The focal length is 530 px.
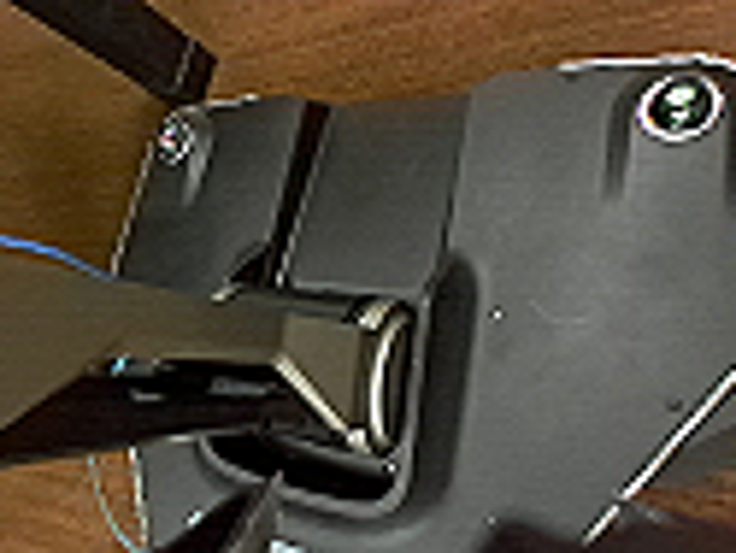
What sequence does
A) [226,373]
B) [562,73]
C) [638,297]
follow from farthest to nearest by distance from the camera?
[562,73]
[638,297]
[226,373]

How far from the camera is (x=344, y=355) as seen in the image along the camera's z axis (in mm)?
356

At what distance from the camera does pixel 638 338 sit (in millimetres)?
391

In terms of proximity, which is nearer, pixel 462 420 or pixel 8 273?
pixel 8 273

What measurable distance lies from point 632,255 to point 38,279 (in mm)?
389

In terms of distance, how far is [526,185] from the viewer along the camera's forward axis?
45.5cm

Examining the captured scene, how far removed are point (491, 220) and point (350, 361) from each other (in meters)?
0.186

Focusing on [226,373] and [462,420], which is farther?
[462,420]

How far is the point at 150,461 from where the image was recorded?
0.541 metres

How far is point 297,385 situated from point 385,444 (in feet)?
0.310

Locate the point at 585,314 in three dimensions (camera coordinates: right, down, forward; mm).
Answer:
(167, 29, 409)

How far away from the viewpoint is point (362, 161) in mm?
583

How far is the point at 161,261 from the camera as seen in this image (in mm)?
613

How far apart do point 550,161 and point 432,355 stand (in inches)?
7.60

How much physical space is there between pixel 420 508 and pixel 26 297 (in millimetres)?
320

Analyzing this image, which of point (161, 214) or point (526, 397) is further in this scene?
point (161, 214)

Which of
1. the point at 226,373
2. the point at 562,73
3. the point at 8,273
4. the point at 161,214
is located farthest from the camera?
the point at 161,214

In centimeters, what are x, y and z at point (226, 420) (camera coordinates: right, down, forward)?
(-8.3, 8.5, 31.1)

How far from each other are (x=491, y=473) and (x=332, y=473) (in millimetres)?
145

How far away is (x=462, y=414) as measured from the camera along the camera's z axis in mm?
418

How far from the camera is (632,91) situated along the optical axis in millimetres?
438

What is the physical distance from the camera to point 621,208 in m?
0.421

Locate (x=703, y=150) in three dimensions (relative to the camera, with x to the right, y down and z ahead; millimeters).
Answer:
(256, -97, 406)
